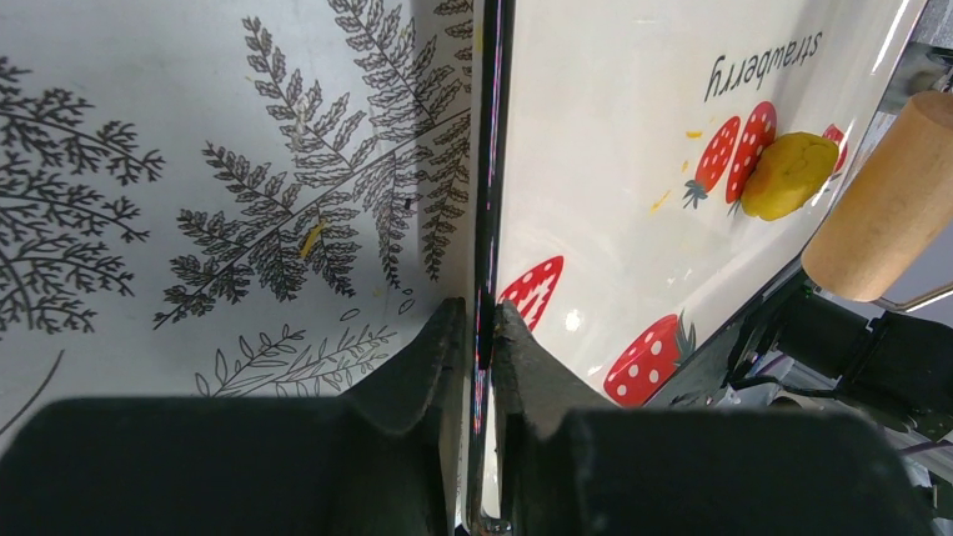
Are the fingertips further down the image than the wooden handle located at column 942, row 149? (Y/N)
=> Y
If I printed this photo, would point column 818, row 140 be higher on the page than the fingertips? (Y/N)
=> Y
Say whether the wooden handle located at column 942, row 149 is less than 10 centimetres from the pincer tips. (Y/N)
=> N
